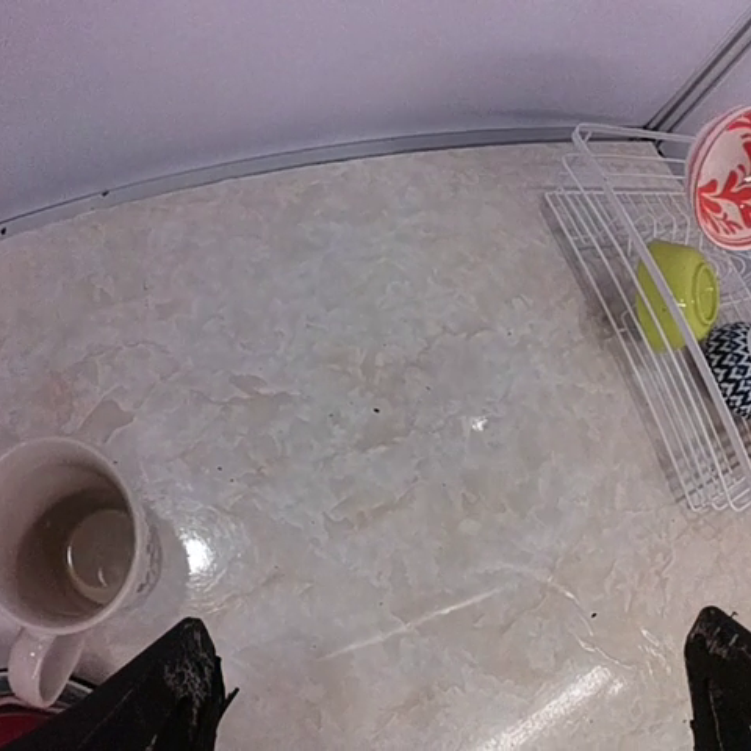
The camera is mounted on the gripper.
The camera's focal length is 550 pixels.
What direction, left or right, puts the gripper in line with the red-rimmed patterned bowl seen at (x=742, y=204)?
right
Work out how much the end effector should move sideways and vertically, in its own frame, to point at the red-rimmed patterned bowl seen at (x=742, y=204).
22.0 cm to the right / 4.6 cm up
